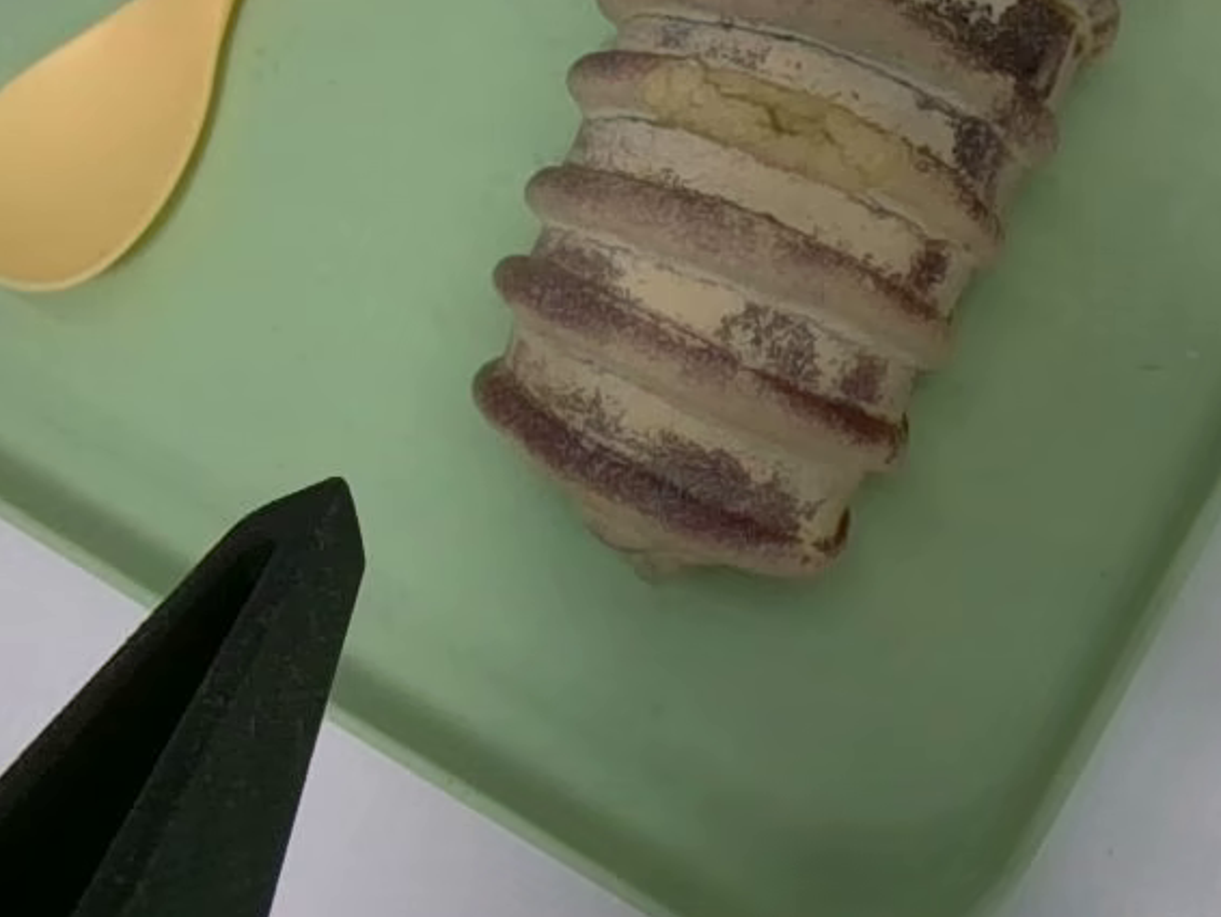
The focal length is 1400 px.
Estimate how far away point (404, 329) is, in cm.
23.6
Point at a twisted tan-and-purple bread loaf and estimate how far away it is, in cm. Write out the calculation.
Position in the image: (866, 5)
Edge pixels: (583, 59), (999, 221)
Size in pixels = √((999 − 583)² + (221 − 59)²) = 446 px
Actual size ≈ 6.1 cm
Distance from the camera = focal length × actual size / size in pixels = 1400 × 6.1 / 446 = 19.1 cm
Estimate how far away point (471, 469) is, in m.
0.23
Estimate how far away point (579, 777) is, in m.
0.23
